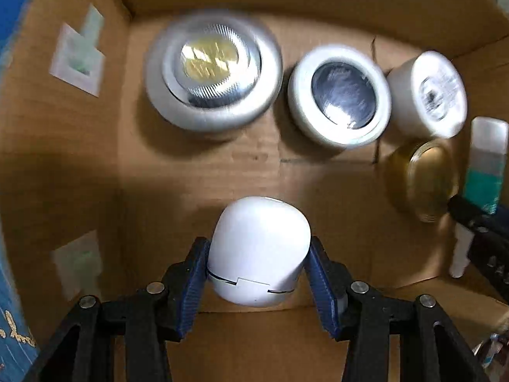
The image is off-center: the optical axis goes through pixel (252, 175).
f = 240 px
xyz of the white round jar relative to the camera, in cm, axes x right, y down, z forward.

12.1, -5.9, 12.6

